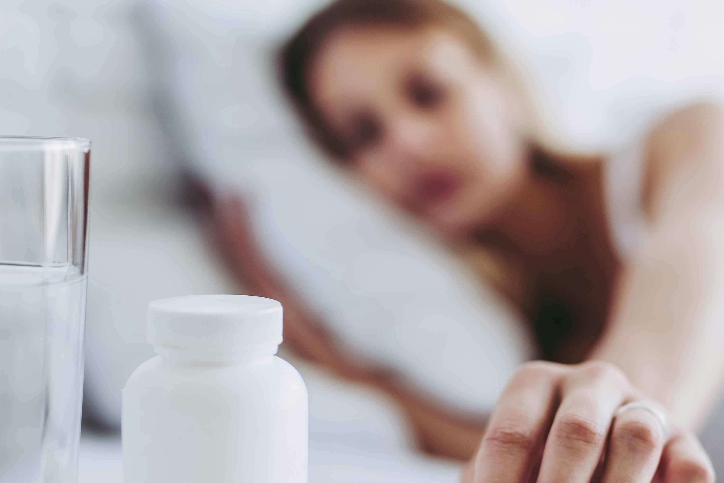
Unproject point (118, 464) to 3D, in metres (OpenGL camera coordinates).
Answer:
(-0.16, -0.15, -0.72)

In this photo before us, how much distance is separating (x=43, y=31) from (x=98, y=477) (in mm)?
668

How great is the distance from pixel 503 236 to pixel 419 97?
0.19m

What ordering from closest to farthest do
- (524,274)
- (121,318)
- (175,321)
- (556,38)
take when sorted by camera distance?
(175,321), (121,318), (524,274), (556,38)

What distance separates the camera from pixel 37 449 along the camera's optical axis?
41cm

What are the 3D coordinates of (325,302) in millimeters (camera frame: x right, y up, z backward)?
(-35, -62, -1070)

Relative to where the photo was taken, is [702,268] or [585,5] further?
[585,5]

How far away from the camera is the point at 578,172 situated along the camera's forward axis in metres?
1.25

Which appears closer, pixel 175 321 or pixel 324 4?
pixel 175 321

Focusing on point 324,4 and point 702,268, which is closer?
point 702,268

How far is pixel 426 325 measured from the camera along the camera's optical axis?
1.04 metres

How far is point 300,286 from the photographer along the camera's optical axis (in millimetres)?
1091

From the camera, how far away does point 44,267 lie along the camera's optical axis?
1.34 feet

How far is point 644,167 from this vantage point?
1234mm

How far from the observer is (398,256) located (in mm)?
1103

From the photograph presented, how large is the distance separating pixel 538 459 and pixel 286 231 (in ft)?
2.13

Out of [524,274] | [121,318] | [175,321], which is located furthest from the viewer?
[524,274]

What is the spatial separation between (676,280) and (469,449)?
27 centimetres

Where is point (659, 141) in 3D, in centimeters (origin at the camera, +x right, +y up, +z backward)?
(36, 12, -125)

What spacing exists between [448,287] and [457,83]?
28cm

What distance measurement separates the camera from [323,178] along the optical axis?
1173 millimetres

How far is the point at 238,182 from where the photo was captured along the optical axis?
117 cm

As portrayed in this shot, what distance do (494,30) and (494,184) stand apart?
0.30m
